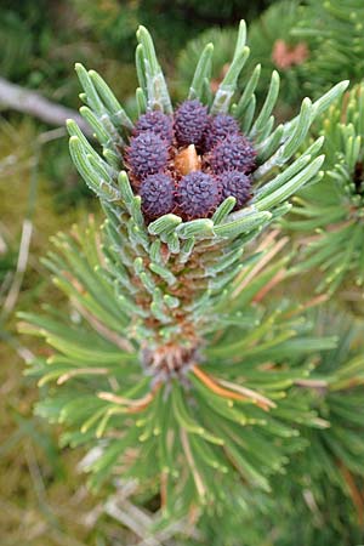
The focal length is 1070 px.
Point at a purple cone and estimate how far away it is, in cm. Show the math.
Location: (191, 123)
Opposite edges: (186, 144), (195, 100)
Apparent size = √((195 − 186)² + (144 − 100)²) = 45 px
True size ≈ 1.0 cm
Distance = focal length × true size / apparent size = 1070 × 1.0 / 45 = 23.8 cm
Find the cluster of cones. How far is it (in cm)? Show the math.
Location: (189, 161)
Opposite edges: (125, 160), (254, 163)
Apparent size = √((254 − 125)² + (163 − 160)²) = 129 px
True size ≈ 2.8 cm
Distance = focal length × true size / apparent size = 1070 × 2.8 / 129 = 23.2 cm
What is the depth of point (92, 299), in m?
0.311
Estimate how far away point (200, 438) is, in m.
0.309
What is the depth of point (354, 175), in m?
0.277
